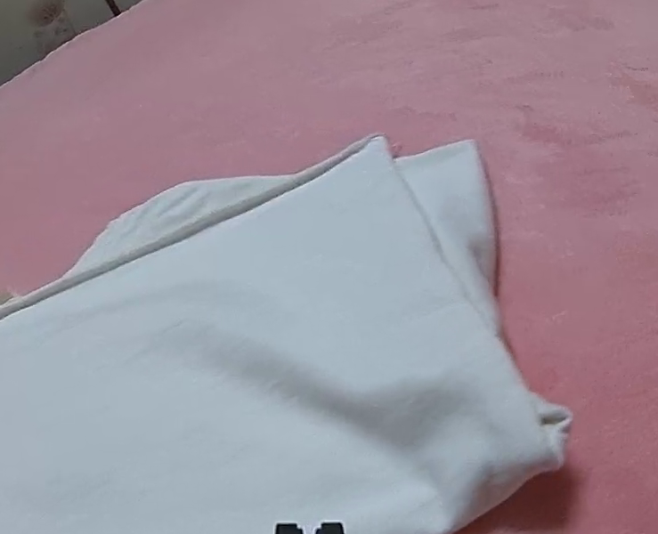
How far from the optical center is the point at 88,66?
0.845m

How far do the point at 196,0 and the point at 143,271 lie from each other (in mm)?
824

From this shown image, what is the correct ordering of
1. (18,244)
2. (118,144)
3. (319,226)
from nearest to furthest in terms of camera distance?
(319,226) → (18,244) → (118,144)

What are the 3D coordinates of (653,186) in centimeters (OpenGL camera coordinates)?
(14.5, 4.4, -21.5)

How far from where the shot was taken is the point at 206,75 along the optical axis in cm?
50.1

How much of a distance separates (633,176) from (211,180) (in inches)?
8.78

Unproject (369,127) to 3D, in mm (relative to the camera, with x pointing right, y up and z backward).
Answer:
(23, 83, -314)

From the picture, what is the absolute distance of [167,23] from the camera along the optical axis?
32.73 inches

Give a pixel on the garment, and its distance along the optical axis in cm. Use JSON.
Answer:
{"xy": [160, 406], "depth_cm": 20.3}

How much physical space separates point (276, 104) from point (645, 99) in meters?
0.245

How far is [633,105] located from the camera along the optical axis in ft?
0.865

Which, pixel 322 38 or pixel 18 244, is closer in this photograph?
pixel 18 244

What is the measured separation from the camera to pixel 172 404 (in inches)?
7.97

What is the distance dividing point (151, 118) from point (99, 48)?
0.643 meters

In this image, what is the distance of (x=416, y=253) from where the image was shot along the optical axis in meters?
0.205

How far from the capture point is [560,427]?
0.132m

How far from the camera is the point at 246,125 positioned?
37.4 centimetres

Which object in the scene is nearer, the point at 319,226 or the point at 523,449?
the point at 523,449
